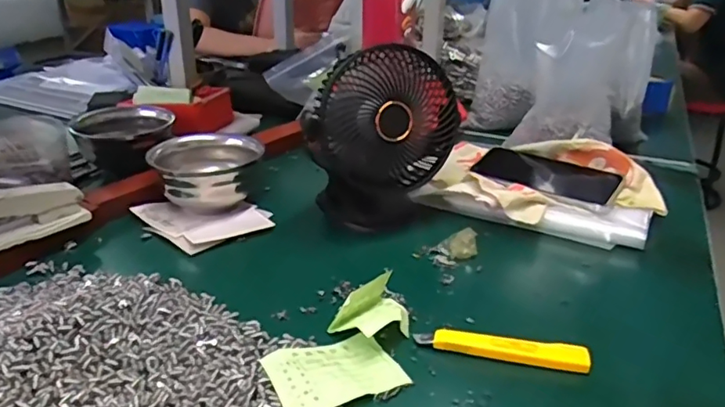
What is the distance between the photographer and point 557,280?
0.570 m

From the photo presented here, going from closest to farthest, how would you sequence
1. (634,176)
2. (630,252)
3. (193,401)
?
(193,401) → (630,252) → (634,176)

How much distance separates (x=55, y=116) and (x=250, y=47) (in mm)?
510

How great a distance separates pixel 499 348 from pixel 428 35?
2.407ft

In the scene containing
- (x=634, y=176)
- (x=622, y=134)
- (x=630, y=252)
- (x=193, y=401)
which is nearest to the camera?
(x=193, y=401)

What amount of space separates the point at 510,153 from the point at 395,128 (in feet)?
0.784

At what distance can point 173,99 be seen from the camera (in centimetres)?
80.5

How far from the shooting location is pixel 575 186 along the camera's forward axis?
2.334 feet

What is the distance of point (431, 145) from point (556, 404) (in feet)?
0.982

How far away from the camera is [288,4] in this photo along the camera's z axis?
1.082 metres

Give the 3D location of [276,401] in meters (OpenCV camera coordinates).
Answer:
(-0.058, 0.134, 0.378)

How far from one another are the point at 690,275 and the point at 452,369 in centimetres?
29.2

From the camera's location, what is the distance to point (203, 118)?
811mm

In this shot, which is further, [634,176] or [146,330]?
[634,176]

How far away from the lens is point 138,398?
366mm

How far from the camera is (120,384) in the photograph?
15.22 inches

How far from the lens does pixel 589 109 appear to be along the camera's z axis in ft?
2.602

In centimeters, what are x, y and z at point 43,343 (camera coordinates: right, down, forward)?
(-22.4, 9.9, 39.2)

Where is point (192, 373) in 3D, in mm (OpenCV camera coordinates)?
(-122, 122, 399)

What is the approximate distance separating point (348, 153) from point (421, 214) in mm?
127

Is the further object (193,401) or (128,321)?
(128,321)

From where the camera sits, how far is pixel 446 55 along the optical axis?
1.036 metres
